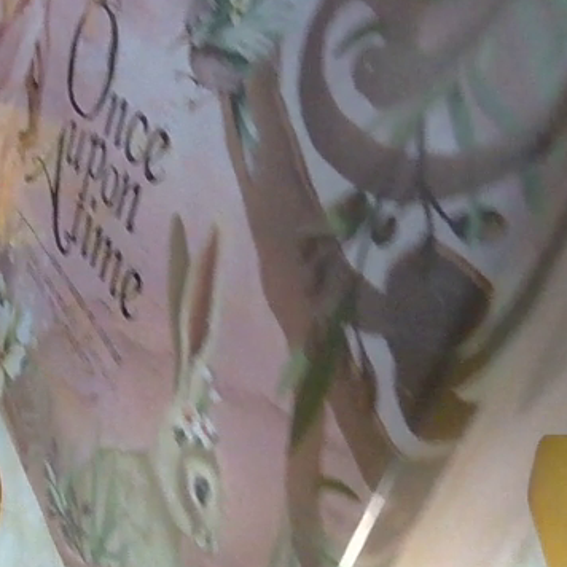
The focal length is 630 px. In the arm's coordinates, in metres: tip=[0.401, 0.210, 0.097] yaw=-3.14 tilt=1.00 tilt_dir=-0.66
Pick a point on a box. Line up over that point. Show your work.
Box: pixel (277, 241)
Spot straight below the gripper: (271, 466)
Gap right in the picture ~ 0.004 m
Gap up in the picture ~ 0.034 m
Picture right, in the arm's axes = (cos(yaw), sin(yaw)) = (cos(-3.14), sin(-3.14)) = (-1.000, -0.002)
Picture up, in the arm's axes = (-sin(yaw), cos(yaw)) = (0.002, -1.000)
Move = gap right * picture right + gap up * picture up = 0.004 * (-1.000, -0.002) + 0.034 * (0.002, -1.000) = (-0.004, -0.034) m
Target = tip + move = (0.401, 0.210) + (-0.004, -0.034) = (0.397, 0.176) m
Length of the move = sqrt((-0.004)**2 + (-0.034)**2) = 0.034 m
Lined up already (within 0.02 m)? 0.034 >= 0.02, so no
